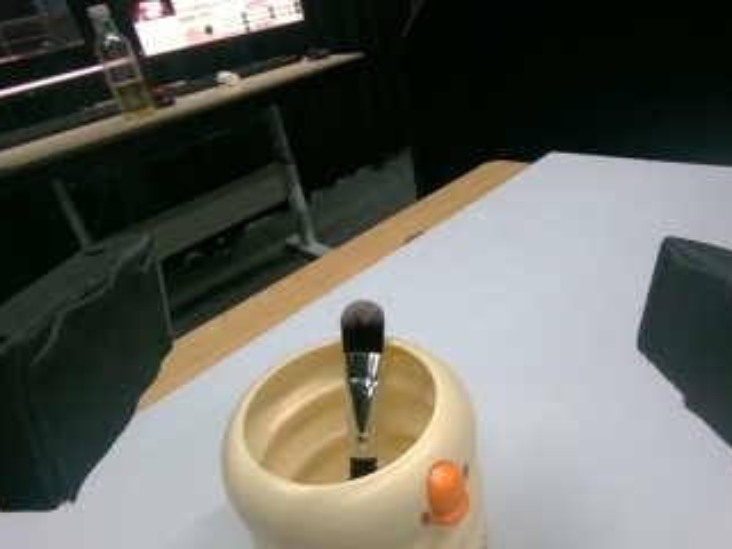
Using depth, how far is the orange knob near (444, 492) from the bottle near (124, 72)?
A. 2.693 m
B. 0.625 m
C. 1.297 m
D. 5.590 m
C

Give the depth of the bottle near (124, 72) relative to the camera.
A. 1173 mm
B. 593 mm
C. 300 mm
A

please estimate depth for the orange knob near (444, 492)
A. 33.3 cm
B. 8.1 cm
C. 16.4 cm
C

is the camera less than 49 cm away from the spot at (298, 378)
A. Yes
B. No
A

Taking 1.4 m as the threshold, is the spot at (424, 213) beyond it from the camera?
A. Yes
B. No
B

